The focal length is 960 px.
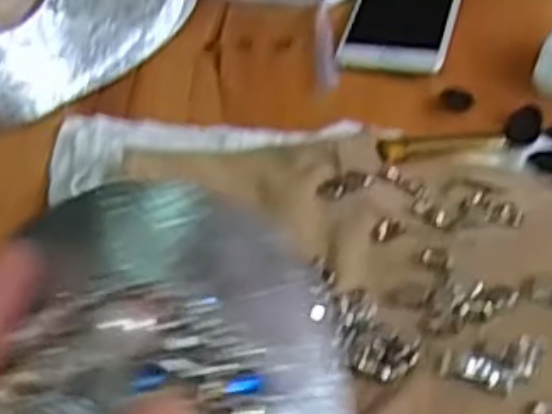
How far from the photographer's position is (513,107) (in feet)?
2.11

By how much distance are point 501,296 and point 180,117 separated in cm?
24.9

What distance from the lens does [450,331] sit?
0.50 metres

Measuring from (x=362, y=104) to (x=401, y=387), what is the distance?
0.781 ft

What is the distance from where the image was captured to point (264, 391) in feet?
0.94

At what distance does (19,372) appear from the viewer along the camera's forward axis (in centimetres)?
28.1

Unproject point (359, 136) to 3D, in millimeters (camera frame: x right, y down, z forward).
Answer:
(52, -44, 603)

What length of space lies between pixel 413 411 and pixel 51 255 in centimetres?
23.7

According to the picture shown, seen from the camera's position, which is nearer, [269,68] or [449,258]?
[449,258]

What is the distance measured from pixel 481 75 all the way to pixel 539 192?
124 millimetres

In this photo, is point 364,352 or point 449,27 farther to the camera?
point 449,27

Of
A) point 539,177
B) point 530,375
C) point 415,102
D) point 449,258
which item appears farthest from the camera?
point 415,102

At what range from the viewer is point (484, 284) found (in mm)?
519

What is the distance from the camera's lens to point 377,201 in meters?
0.57

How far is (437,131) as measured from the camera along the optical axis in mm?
607

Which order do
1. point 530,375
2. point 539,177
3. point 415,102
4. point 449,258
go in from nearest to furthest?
point 530,375
point 449,258
point 539,177
point 415,102

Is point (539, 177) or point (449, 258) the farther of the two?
point (539, 177)

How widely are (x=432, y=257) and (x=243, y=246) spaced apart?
27.1 centimetres

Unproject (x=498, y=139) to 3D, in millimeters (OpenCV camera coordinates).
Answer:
(140, -42, 601)

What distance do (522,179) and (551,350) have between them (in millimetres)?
129

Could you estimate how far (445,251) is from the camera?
20.98 inches

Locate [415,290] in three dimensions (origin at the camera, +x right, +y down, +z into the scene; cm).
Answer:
(7.5, 4.5, 51.7)

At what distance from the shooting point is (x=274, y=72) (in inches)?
26.79
